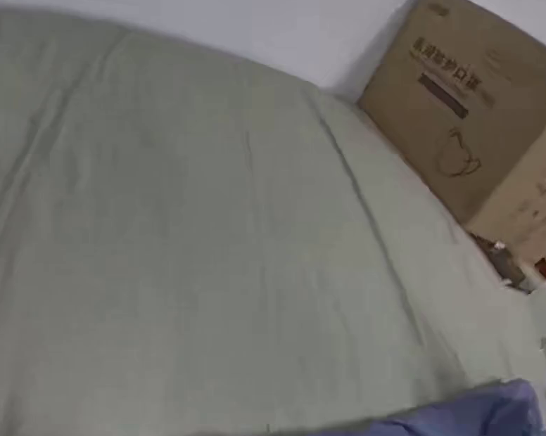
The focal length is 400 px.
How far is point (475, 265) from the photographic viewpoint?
81.1 cm

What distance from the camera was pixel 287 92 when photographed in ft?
3.320

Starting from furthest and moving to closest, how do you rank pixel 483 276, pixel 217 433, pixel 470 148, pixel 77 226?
pixel 470 148 → pixel 483 276 → pixel 77 226 → pixel 217 433

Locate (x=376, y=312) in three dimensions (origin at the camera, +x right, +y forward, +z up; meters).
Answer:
(0.128, 0.475, -0.108)

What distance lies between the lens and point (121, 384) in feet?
0.822

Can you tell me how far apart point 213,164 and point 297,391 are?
1.066 ft

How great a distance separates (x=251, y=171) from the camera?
58.1 cm

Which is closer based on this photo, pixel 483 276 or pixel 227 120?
pixel 227 120

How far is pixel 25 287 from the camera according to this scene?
26.5cm

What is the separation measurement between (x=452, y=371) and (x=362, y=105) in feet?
3.353

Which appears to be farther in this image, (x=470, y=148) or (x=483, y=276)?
(x=470, y=148)

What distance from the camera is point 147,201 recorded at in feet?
1.367

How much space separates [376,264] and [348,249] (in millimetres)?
48

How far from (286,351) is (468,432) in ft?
0.821

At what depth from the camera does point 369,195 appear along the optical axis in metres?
0.737

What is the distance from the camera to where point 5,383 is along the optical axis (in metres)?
0.203

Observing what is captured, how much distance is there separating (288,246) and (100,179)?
22.8cm

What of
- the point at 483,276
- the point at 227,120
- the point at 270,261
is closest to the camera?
the point at 270,261

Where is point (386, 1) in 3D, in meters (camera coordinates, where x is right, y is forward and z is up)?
(0.390, 1.138, 0.662)

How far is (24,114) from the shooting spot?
438 mm

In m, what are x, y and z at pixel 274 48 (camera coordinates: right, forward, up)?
(0.031, 1.137, 0.493)

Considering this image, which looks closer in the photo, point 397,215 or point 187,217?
point 187,217

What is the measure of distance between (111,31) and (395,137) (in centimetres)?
82.4
